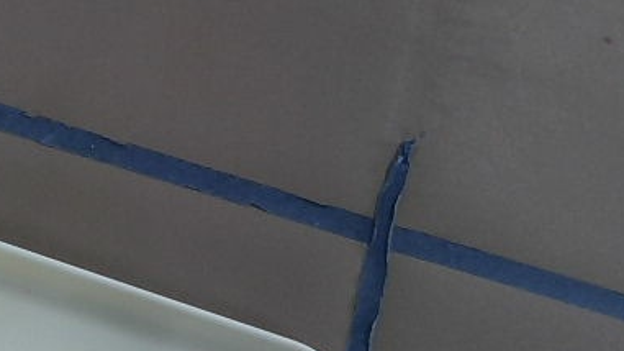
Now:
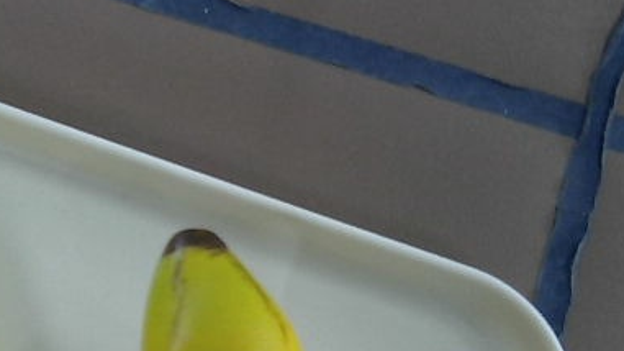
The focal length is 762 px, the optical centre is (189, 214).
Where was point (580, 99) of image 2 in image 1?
[370, 214]
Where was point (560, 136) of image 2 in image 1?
[357, 242]
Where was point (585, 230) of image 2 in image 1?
[377, 311]
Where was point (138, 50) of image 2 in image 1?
[39, 176]
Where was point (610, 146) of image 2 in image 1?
[392, 249]
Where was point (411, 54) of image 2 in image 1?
[248, 181]
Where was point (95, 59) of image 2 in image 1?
[5, 183]
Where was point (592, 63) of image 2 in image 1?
[377, 188]
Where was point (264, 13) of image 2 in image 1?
[137, 149]
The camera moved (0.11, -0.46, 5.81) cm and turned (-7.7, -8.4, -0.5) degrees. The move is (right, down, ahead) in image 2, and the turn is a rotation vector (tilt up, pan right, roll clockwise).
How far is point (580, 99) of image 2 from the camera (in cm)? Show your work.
Match in image 1: (370, 214)
Lens distortion: small
Corrected for the turn = (370, 214) rotated by (7.7, 8.4, 0.5) degrees = (496, 110)
Parallax in x = 496 − 580 = -84 px
Pixels from centre = 496 − 189 = 307 px
Depth = (focal length × move right − pixels from centre × move ahead) / parallax = (762 × 0.11 − 307 × 5.81) / (-84) = (83.82 − 1783.67) / (-84) = -1699.85 / (-84) = 20.2 cm
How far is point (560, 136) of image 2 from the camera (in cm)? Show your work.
Match in image 1: (357, 242)
Lens distortion: small
Corrected for the turn = (357, 242) rotated by (7.7, 8.4, 0.5) degrees = (480, 140)
Parallax in x = 480 − 560 = -80 px
Pixels from centre = 480 − 189 = 291 px
Depth = (focal length × move right − pixels from centre × move ahead) / parallax = (762 × 0.11 − 291 × 5.81) / (-80) = (83.82 − 1690.71) / (-80) = -1606.89 / (-80) = 20.1 cm
